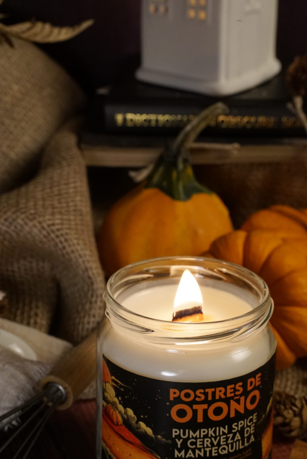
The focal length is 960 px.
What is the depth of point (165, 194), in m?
0.52
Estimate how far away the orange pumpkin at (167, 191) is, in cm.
55.8
